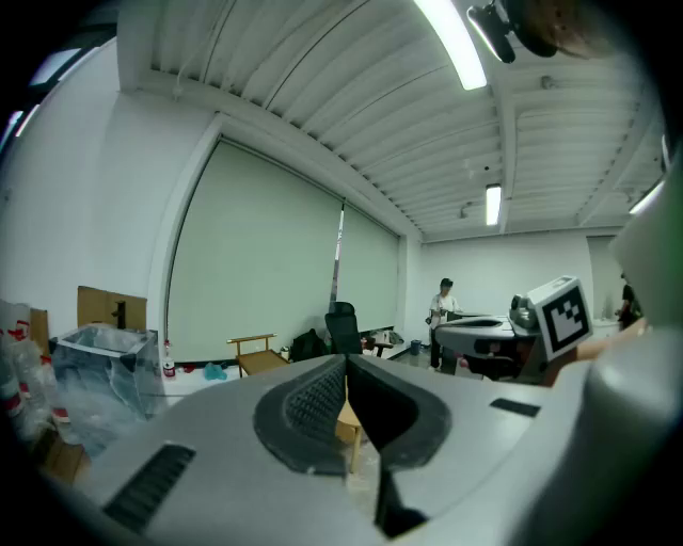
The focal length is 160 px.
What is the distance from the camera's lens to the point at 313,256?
1.952 m

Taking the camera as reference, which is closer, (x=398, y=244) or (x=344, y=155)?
(x=344, y=155)

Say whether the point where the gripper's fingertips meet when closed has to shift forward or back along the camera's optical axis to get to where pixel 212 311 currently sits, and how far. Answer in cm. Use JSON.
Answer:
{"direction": "forward", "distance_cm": 101.8}

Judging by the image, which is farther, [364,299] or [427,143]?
[364,299]

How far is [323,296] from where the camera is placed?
2048 mm

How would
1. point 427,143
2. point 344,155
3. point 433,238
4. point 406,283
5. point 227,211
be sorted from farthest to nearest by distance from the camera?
1. point 433,238
2. point 406,283
3. point 344,155
4. point 427,143
5. point 227,211

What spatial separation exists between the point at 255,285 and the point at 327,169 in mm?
1623

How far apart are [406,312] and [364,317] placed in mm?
1188

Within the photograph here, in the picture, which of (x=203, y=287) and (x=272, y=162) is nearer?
(x=203, y=287)

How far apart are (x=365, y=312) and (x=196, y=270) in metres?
2.303

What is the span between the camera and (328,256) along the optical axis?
212.1 cm

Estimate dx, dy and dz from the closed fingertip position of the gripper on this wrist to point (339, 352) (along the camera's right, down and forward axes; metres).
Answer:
(-0.049, 0.782, 1.466)

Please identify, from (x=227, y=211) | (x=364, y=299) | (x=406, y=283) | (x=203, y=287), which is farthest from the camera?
(x=406, y=283)

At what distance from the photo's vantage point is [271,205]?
1.575m

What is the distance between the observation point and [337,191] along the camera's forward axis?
221.5 cm

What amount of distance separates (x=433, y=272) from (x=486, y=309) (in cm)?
154.6

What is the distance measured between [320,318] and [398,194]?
2.440 m

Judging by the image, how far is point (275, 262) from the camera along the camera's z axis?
1.599 m

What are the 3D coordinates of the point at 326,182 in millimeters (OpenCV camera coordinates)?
(-246, -1242, 2041)

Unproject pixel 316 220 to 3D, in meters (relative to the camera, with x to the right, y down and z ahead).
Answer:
(-0.355, -0.682, 2.010)

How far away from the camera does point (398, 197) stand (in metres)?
2.728

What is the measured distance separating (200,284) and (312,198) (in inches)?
62.76

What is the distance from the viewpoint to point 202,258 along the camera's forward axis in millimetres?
1096

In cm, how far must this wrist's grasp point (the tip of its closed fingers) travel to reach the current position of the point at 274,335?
137.2

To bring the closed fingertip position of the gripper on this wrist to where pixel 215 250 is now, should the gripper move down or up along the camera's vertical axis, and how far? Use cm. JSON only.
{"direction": "up", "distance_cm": 25.1}

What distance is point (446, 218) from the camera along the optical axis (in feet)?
10.294

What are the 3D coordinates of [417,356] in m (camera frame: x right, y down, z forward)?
(1.580, 1.803, 3.034)
